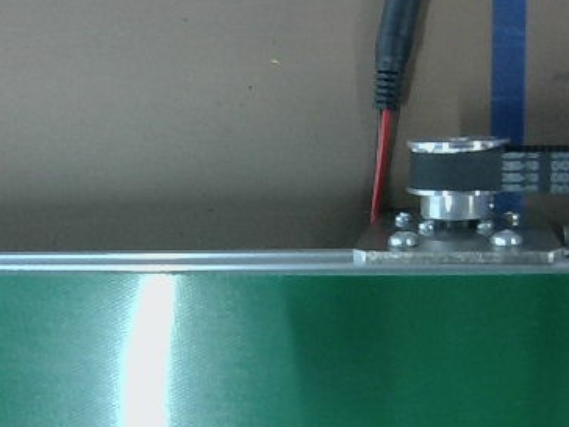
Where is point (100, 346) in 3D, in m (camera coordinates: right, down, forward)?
(-0.049, 0.036, 0.192)

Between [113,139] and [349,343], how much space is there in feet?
0.41

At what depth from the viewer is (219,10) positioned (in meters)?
0.24

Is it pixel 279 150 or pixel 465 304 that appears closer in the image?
pixel 465 304

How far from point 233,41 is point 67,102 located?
64 millimetres

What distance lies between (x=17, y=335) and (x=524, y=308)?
0.13 metres

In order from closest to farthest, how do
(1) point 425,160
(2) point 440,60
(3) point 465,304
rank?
(3) point 465,304, (1) point 425,160, (2) point 440,60

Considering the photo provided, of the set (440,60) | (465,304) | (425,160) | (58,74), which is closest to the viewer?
(465,304)

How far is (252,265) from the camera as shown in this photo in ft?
0.60

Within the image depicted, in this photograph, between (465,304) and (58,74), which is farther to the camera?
(58,74)

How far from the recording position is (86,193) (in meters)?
0.26

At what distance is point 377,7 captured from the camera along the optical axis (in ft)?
0.76

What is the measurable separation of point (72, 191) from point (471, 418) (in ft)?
0.53

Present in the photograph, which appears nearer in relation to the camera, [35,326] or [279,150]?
[35,326]

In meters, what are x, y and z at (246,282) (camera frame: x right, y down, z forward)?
(-0.010, 0.017, 0.180)

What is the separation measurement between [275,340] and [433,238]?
4.8 cm

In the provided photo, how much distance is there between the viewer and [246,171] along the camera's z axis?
24.8 cm

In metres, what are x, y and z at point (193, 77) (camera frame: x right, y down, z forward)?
(-0.031, -0.046, 0.248)

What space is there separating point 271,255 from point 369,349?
0.04 metres

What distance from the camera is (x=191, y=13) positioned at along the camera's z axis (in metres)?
0.24

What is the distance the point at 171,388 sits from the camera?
0.622ft

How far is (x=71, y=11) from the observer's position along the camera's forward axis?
0.25 meters

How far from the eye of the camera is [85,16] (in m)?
0.25
